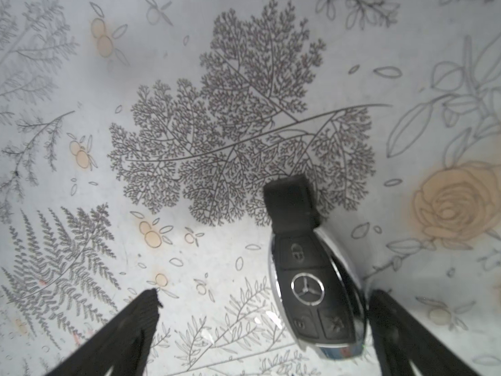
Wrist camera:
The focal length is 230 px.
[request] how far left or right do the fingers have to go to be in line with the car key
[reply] right by 1.9 centimeters
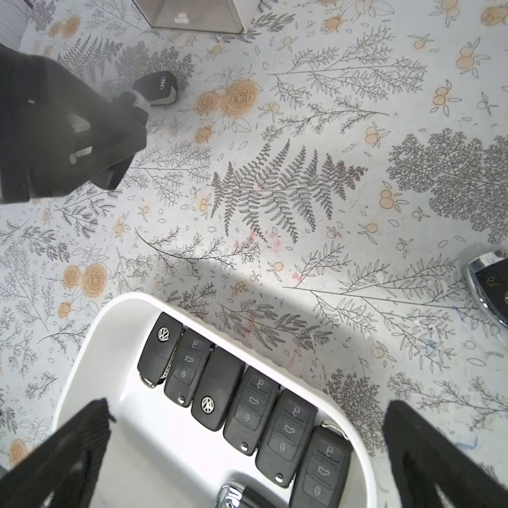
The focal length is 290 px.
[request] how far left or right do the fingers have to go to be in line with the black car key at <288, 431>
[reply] right by 3.2 centimeters
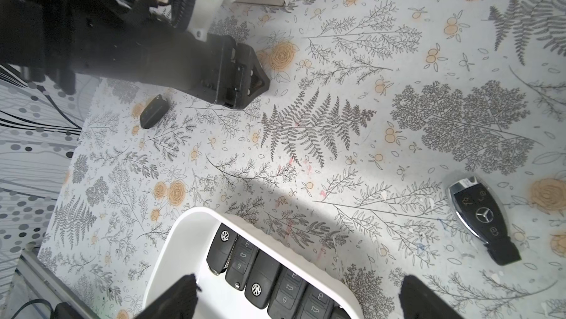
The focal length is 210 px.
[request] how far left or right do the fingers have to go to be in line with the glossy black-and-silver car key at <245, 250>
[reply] left by 6.7 centimeters
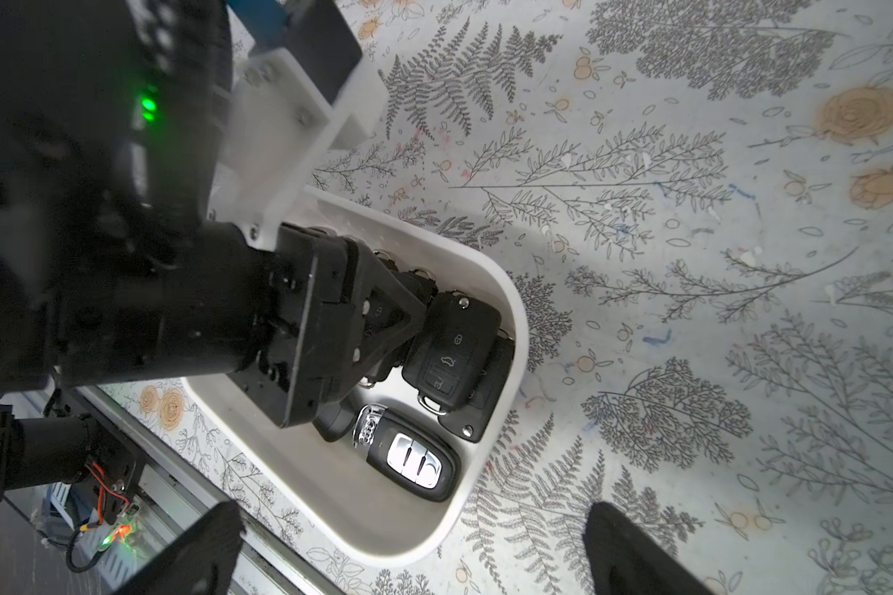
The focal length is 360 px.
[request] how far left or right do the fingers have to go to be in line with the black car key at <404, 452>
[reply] left by 0.6 centimeters
